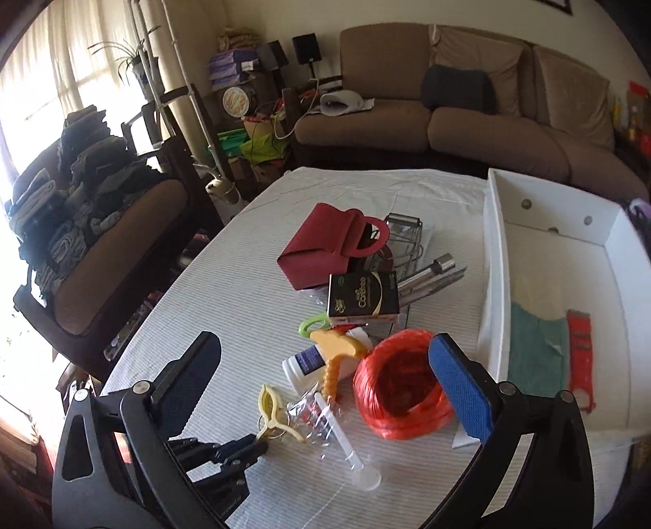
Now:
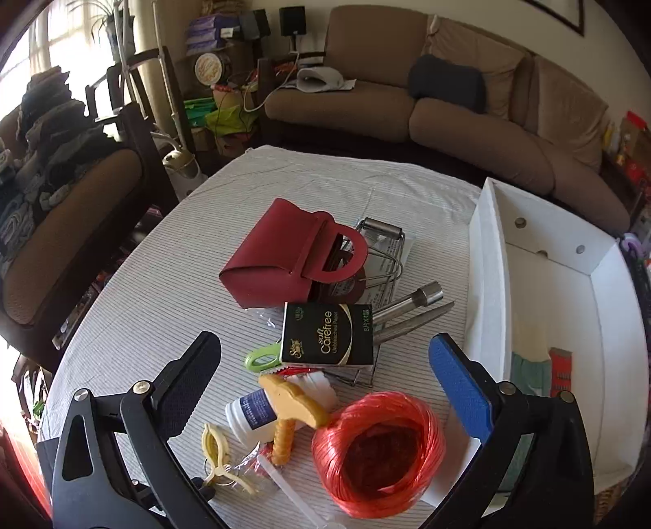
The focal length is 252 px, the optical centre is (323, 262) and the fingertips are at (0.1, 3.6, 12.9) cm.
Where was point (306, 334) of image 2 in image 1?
[346, 295]
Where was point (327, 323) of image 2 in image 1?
[362, 285]
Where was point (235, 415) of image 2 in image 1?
[291, 366]
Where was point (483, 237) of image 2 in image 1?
[490, 219]
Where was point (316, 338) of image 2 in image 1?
[354, 297]
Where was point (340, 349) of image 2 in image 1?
[373, 303]
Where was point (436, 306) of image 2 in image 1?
[450, 272]
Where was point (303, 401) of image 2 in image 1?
[346, 338]
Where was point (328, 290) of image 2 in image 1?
[364, 267]
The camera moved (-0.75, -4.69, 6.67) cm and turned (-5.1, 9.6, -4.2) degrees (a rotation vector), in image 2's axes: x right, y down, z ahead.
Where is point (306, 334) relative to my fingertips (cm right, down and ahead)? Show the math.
Same point in image 1: (346, 295)
Lens distortion: small
Without the rotation = (346, 295) rotated by (5.1, -9.6, 4.2) degrees = (302, 272)
Parallax in y = 272 - 334 = -62 px
Pixels from centre = 272 - 262 = 10 px
Depth = (focal length * move down - pixels from centre * move ahead) / parallax = (252 * (-4.69) - 10 * 6.67) / (-62) = (-1181.88 - 66.7) / (-62) = -1248.58 / (-62) = 20.1 cm
Right of the camera: about -1.4 cm
Down from the camera: about 6.0 cm
From the fingertips = (right, down, depth) - fingertips = (-1.4, 6.0, 20.1) - (0.1, 3.6, 12.9) = (-1.5, 2.4, 7.2) cm
Is that point where the fingertips would close? no
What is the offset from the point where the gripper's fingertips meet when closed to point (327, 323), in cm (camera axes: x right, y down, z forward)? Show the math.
Same point in image 1: (362, 285)
Lens distortion: small
Without the rotation = (362, 285) rotated by (5.1, -9.6, 4.2) degrees = (318, 264)
Parallax in y = 264 - 323 = -59 px
Pixels from centre = 264 - 262 = 2 px
Depth = (focal length * move down - pixels from centre * move ahead) / parallax = (252 * (-4.69) - 2 * 6.67) / (-59) = (-1181.88 - 13.34) / (-59) = -1195.22 / (-59) = 20.3 cm
Right of the camera = (x - centre x) * depth / focal length = (327 - 323) * 20.3 / 252 = 0.3 cm
Down from the camera = (y - centre y) * depth / focal length = (323 - 262) * 20.3 / 252 = 4.9 cm
From the fingertips = (right, down, depth) - fingertips = (0.3, 4.9, 20.3) - (0.1, 3.6, 12.9) = (0.2, 1.3, 7.4) cm
Is that point where the fingertips would close? no
